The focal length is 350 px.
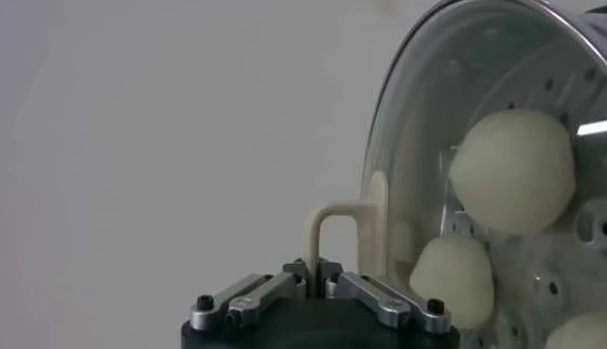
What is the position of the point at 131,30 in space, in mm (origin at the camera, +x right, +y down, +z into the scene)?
(-256, -214, 514)

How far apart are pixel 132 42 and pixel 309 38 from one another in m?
0.265

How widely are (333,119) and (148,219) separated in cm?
32.7

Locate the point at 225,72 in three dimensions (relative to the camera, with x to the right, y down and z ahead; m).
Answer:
(-0.117, -0.152, 0.526)

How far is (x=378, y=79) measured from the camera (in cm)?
54.4

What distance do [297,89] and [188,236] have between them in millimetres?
283

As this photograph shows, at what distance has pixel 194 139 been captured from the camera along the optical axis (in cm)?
53.6

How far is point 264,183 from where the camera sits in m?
0.548

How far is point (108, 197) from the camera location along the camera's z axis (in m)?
0.529

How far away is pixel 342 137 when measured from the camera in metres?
0.543

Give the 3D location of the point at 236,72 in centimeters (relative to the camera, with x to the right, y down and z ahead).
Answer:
(-10.1, -15.3, 52.7)

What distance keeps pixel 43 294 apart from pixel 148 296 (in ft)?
0.529

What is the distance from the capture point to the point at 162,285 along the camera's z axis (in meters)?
0.539

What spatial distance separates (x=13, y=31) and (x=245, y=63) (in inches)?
13.56

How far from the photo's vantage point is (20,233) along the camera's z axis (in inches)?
20.57

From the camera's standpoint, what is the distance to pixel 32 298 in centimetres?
52.5

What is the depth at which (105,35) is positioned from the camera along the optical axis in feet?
1.684

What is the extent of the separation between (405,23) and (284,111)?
0.763ft
